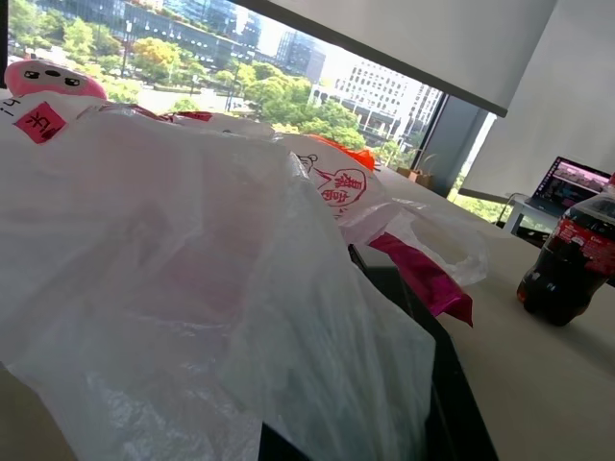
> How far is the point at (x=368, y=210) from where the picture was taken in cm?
24.1cm
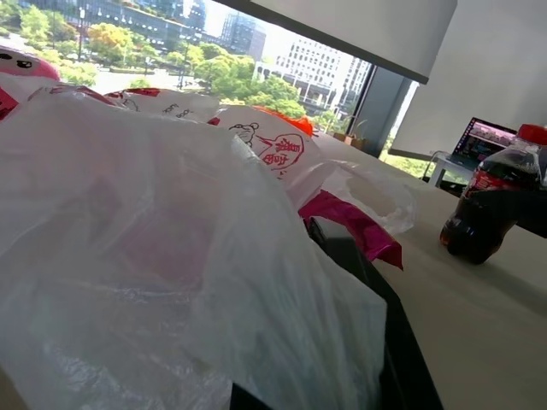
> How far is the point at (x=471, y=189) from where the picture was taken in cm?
35.4cm
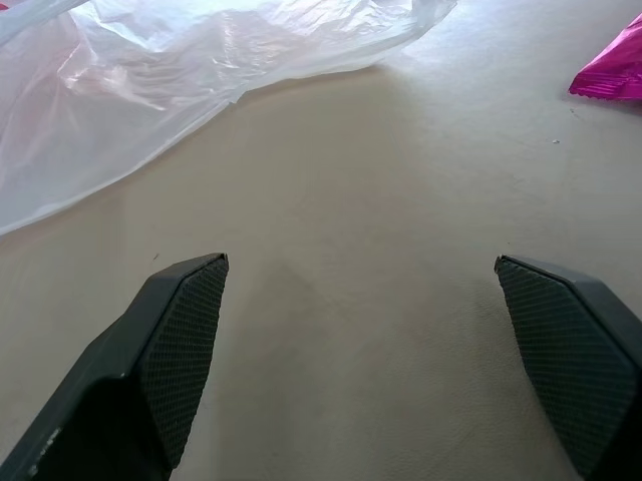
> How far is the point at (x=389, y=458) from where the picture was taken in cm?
8.7cm
